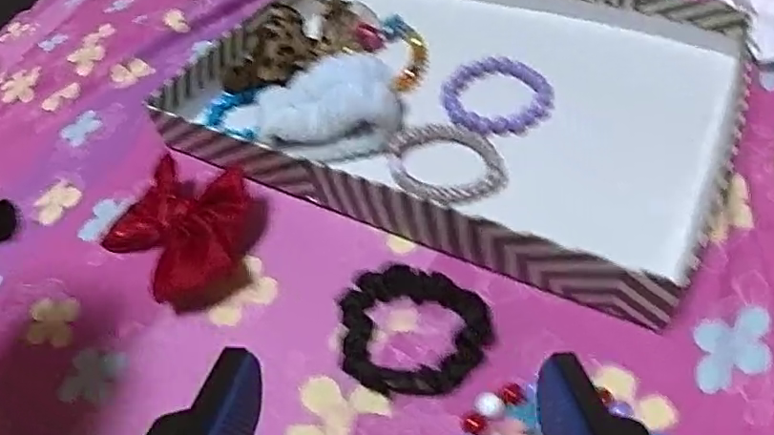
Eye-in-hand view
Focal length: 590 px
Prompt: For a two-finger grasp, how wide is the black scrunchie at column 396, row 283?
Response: Around 6.3 centimeters across.

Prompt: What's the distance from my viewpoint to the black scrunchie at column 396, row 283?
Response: The depth is 25.3 centimeters.

